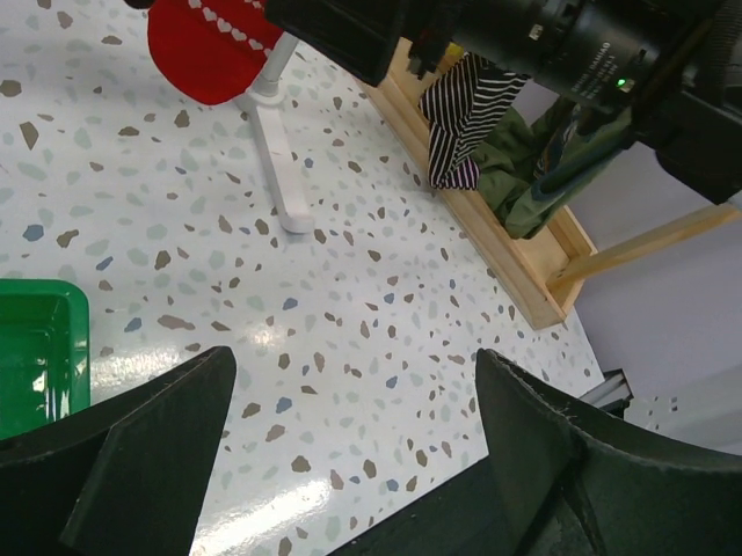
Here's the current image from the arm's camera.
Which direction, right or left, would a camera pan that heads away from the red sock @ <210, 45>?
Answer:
right
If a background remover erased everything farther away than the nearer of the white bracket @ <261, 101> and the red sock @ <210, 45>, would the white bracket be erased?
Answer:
yes
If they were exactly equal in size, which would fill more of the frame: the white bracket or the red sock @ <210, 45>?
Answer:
the red sock
